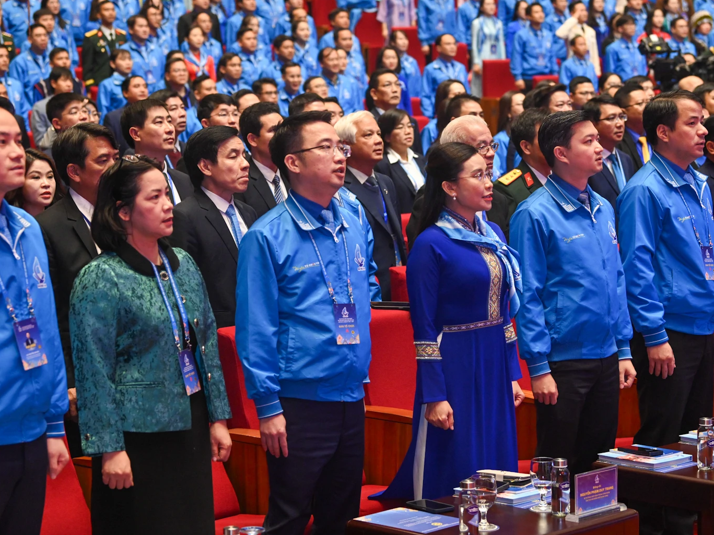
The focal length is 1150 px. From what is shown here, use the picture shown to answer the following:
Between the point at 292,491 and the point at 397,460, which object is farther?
the point at 397,460

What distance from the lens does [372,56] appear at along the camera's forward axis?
12226 mm

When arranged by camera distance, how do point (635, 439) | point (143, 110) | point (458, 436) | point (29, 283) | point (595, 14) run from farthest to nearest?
1. point (595, 14)
2. point (143, 110)
3. point (635, 439)
4. point (458, 436)
5. point (29, 283)

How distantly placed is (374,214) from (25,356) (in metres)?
2.69

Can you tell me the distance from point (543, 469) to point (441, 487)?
0.39 metres

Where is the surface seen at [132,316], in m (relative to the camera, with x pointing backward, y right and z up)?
(-2.60, -0.51, -0.11)

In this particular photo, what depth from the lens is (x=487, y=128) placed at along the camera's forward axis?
140 inches

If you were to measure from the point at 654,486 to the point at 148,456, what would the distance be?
139 cm

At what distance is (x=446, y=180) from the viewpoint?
3.18 m

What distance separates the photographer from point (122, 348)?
262 centimetres

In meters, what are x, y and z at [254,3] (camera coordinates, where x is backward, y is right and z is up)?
(-11.08, -0.99, 2.54)

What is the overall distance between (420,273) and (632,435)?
5.25 feet

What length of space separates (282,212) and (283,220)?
39 millimetres

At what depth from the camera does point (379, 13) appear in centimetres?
1277

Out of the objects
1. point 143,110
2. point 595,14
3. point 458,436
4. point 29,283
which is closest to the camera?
point 29,283

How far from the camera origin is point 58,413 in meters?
2.53

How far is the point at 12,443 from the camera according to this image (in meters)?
2.40

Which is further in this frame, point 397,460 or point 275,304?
point 397,460

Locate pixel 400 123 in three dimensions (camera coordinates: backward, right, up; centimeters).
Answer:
(-588, 22, 74)

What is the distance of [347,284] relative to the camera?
3011mm

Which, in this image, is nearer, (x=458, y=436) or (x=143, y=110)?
(x=458, y=436)

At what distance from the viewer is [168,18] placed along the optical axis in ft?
36.3

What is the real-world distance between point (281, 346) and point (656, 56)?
30.8 ft
